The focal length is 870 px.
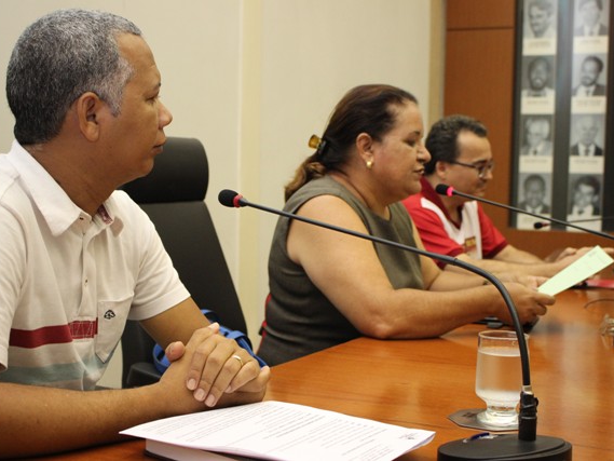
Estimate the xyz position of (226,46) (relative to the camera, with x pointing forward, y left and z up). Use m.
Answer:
(3.26, 0.30, 0.69)

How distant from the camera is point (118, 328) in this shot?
1517 millimetres

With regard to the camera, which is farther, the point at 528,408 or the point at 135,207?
the point at 135,207

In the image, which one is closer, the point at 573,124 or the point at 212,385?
the point at 212,385

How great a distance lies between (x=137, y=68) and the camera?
143 centimetres

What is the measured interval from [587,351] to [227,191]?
896 mm

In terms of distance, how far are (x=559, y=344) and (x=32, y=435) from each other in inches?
49.9

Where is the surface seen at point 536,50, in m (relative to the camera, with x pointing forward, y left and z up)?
(5.28, -1.39, 1.09)

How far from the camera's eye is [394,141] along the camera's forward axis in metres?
2.44

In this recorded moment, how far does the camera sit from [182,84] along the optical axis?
300 centimetres

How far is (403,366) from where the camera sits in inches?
67.9

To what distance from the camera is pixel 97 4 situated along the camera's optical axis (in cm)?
255

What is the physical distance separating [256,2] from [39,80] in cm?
216

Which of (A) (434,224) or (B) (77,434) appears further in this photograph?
(A) (434,224)

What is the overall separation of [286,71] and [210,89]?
1.94ft

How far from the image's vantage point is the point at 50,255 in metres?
1.35

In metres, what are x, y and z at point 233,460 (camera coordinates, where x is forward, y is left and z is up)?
(1.05, 0.09, -0.28)

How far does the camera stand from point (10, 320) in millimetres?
1202

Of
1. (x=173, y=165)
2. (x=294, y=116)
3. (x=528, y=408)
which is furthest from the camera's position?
(x=294, y=116)

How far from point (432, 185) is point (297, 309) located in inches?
55.4

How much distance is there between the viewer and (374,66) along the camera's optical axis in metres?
4.68

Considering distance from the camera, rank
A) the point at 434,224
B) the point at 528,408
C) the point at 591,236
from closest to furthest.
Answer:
the point at 528,408 → the point at 434,224 → the point at 591,236

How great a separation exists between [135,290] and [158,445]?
21.2 inches
